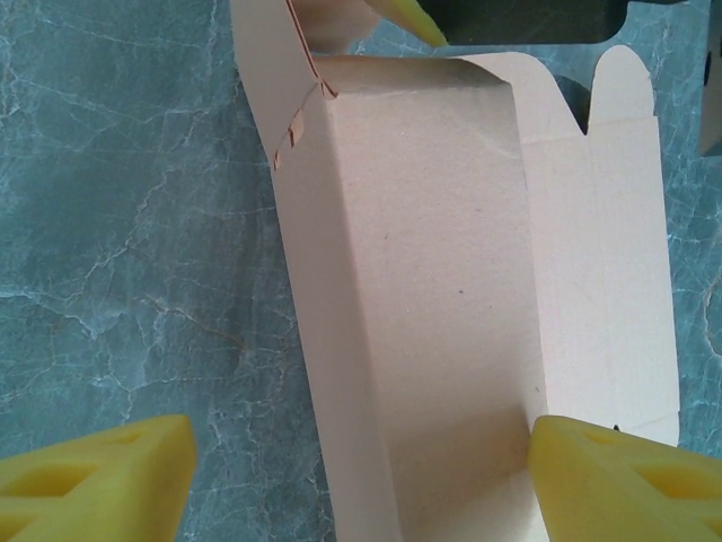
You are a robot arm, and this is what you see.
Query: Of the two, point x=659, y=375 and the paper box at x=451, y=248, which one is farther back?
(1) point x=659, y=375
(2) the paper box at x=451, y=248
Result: 1
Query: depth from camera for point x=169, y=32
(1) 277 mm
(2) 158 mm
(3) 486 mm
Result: 2
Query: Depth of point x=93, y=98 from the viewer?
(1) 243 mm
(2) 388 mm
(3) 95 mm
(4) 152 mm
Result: 4
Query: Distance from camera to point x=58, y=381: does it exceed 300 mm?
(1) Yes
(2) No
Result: 2
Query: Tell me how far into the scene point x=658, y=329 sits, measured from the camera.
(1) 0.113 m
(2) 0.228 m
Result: 2
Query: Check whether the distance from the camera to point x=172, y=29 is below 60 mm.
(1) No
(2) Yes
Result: 1
